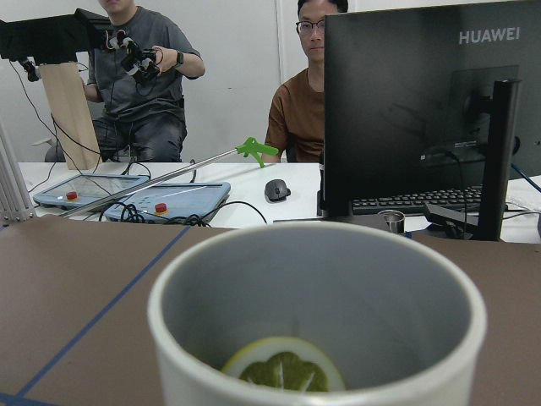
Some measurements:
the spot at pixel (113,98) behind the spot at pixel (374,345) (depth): 1.681 m
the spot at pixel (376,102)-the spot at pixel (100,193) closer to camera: the spot at pixel (376,102)
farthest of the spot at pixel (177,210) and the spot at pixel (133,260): the spot at pixel (177,210)
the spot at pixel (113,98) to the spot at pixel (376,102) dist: 1.516 m
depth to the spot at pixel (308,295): 0.143 m
